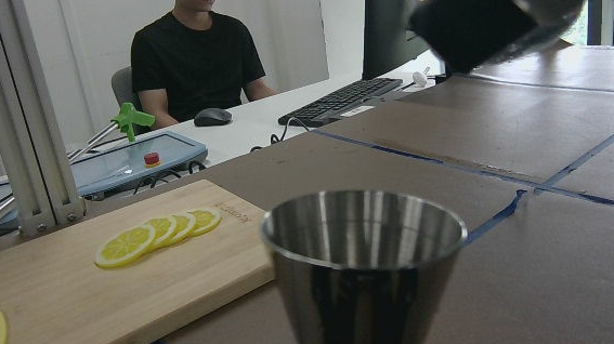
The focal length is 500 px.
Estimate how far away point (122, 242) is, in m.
0.480
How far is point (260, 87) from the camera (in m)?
1.996
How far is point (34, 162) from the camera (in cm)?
55.7
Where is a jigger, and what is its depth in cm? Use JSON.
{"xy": [363, 258], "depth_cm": 14.2}
